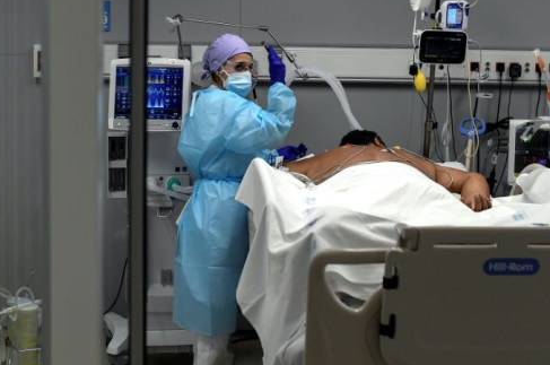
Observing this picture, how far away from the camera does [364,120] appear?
4401mm

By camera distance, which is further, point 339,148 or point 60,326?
point 339,148

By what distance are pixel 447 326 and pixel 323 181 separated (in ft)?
4.62

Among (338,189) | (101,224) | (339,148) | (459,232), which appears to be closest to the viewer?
(101,224)

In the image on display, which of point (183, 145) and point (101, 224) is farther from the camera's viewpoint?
point (183, 145)

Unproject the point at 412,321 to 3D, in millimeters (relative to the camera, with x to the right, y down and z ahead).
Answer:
(302, 305, 1971)

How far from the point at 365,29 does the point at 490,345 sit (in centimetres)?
260

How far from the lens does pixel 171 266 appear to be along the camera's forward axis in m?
3.94

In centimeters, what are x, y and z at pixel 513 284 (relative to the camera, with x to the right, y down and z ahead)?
(52, 22, 196)

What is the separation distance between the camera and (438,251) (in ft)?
6.34

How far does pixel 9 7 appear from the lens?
5.06 ft

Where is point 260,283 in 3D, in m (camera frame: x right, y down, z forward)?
(-0.04, 0.30, 2.70)

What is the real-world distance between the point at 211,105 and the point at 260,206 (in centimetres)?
66

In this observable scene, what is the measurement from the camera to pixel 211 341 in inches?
134

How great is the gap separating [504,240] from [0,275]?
3.39ft

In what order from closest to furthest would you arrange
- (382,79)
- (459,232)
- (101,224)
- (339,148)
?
(101,224) → (459,232) → (339,148) → (382,79)

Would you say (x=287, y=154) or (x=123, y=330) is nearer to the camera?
(x=123, y=330)

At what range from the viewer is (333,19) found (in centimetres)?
434

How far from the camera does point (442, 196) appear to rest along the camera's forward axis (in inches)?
115

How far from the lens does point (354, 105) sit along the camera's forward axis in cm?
439

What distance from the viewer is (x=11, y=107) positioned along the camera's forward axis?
155 cm

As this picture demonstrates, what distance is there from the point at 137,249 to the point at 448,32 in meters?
2.78

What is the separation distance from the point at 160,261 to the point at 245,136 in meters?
0.91
